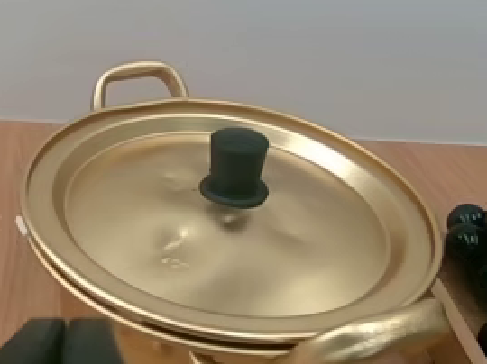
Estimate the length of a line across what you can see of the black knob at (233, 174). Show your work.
True size ≈ 3.3 cm
Edges: (233, 127), (233, 208)
Apparent size = 208 - 127 = 81 px
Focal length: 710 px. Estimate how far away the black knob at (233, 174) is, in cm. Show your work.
Distance = focal length * true size / apparent size = 710 * 3.3 / 81 = 28.9 cm
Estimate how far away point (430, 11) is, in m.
0.47
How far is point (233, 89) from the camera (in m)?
0.50
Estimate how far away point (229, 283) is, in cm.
25.0
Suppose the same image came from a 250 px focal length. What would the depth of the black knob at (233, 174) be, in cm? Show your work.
Distance = focal length * true size / apparent size = 250 * 3.3 / 81 = 10.2 cm
